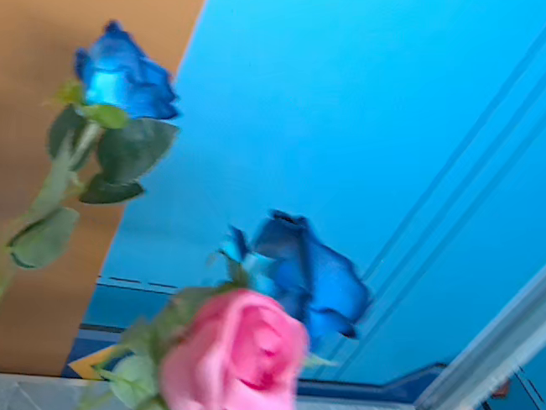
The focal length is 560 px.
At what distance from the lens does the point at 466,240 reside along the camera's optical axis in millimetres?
726

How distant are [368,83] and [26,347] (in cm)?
46.7

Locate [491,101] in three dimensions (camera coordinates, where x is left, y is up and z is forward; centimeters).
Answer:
(-20.9, 9.8, 59.2)

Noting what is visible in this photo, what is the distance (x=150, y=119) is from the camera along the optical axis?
31.8 cm

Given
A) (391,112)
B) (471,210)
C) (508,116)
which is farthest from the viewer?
(471,210)

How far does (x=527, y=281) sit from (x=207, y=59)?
563mm

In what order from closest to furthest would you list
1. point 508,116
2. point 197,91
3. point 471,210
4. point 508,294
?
point 197,91 < point 508,116 < point 471,210 < point 508,294

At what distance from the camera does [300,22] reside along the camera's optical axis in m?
0.47

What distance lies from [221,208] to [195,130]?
0.10 metres

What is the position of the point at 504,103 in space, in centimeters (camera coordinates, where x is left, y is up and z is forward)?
(-22.4, 9.7, 59.9)

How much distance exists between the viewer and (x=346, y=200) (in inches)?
24.65

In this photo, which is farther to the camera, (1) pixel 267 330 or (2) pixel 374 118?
(2) pixel 374 118

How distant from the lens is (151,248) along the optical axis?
588 millimetres

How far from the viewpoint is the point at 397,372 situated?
0.89 m

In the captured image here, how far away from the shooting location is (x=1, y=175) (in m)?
0.48

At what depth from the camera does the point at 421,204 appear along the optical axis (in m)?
0.66

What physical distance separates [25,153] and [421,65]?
1.204ft

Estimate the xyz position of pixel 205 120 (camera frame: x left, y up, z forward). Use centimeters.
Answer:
(6.4, 7.3, 50.5)

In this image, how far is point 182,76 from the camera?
1.542 ft

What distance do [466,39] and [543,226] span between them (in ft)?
1.02

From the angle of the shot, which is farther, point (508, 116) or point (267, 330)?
point (508, 116)

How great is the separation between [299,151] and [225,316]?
0.36 m

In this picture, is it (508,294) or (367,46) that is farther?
(508,294)
